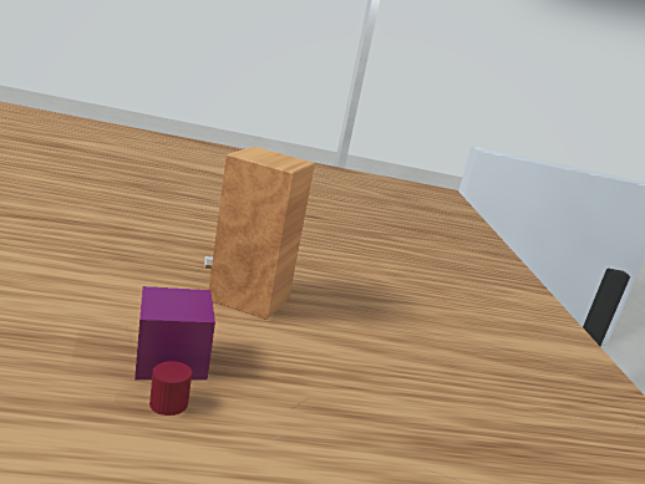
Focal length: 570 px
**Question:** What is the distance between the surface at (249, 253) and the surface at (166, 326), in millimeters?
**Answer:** 95

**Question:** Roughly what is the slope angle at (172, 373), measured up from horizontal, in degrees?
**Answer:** 0

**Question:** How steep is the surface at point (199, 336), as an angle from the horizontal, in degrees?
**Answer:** 90

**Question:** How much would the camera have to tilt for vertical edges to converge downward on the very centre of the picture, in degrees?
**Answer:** 70

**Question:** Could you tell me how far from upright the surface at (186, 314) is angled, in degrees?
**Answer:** 89

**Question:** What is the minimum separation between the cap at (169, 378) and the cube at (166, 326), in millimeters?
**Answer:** 11

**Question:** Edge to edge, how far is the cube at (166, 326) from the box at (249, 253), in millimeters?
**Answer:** 50

